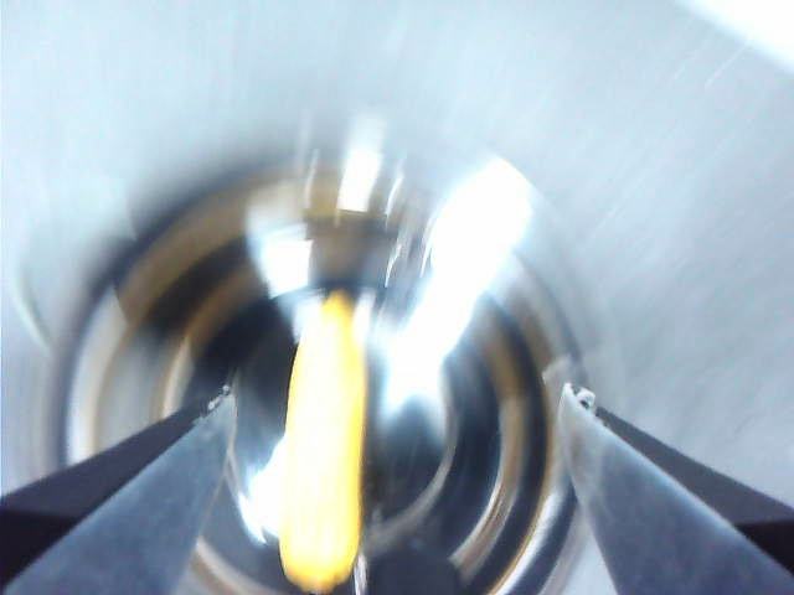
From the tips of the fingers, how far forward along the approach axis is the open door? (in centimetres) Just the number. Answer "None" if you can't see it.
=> None
